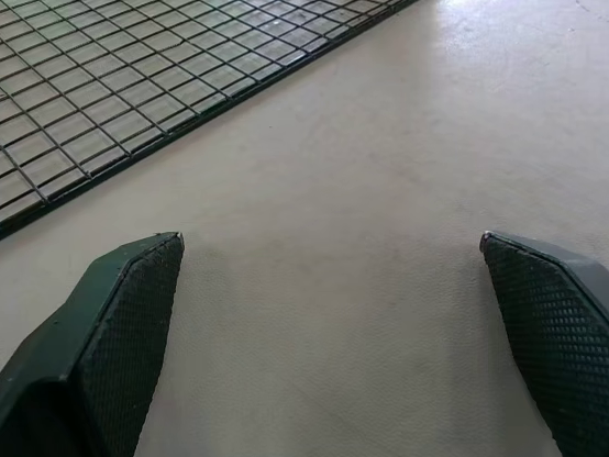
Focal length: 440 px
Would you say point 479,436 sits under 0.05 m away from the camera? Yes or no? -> no
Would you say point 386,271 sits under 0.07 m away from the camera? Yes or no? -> no
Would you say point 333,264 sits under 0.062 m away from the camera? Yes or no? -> no
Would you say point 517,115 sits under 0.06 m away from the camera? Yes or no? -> no
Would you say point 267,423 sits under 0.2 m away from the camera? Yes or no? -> yes
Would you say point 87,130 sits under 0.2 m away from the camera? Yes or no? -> yes
